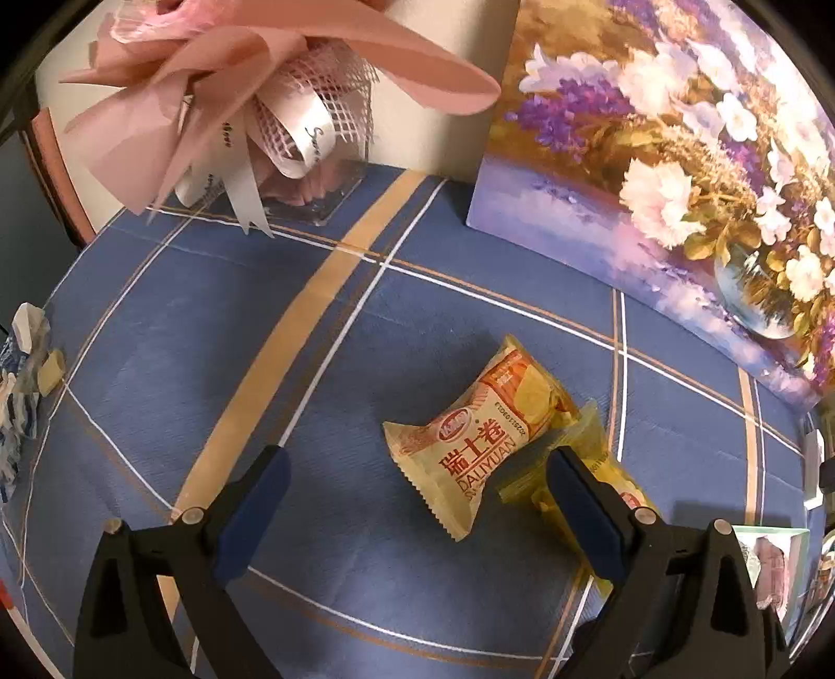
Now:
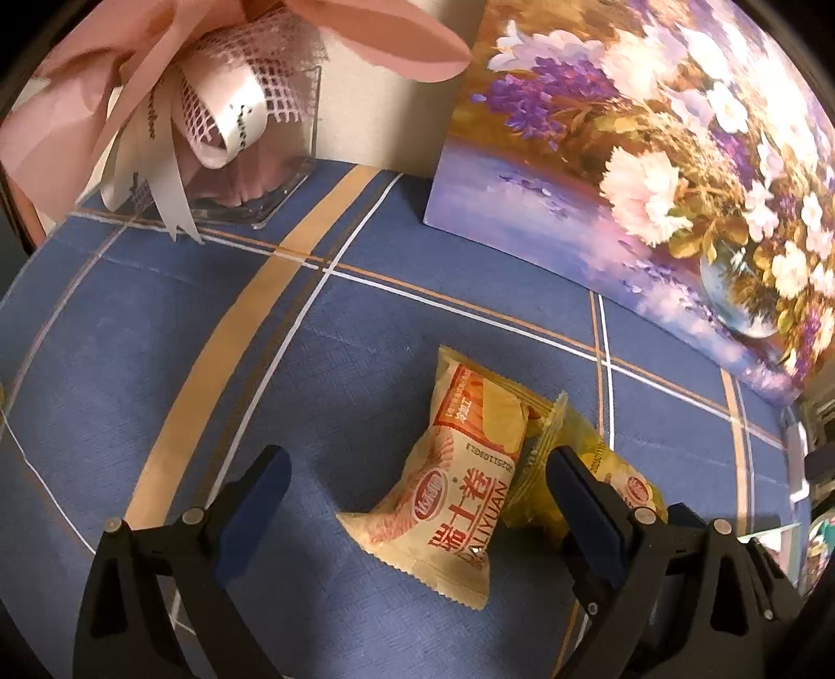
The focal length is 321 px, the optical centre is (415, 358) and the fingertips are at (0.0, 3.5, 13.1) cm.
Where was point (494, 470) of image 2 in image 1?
[510, 429]
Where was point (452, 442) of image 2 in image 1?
[485, 396]
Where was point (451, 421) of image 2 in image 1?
[490, 382]
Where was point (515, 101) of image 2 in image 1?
[543, 119]
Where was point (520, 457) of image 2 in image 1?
[537, 437]
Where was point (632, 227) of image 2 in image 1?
[649, 231]
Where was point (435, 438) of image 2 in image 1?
[474, 391]
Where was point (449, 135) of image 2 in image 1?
[487, 147]
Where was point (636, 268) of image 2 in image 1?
[655, 268]
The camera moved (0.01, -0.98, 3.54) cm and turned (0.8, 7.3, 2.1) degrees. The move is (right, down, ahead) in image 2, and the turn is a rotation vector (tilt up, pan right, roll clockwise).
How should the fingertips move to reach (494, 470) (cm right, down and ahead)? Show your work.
Match in image 1: (510, 429)
Lens distortion: too large to triangulate
Estimated depth ≈ 11.4 cm
Right of the camera ≈ 3.0 cm
Down from the camera ≈ 4.3 cm
Offset = (right, down, depth) − fingertips = (3.0, 4.3, 11.4) − (0.0, 3.5, 13.1) = (3.0, 0.8, -1.7) cm
If I closed now, would that point be between the fingertips? maybe
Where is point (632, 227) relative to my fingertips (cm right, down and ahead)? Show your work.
Match in image 1: (649, 231)
Lens distortion: too large to triangulate
Estimated depth ≈ 18.7 cm
Right of the camera ≈ 16.3 cm
Down from the camera ≈ -9.8 cm
Offset = (right, down, depth) − fingertips = (16.3, -9.8, 18.7) − (0.0, 3.5, 13.1) = (16.3, -13.3, 5.6) cm
If I closed now, would that point be between the fingertips? no
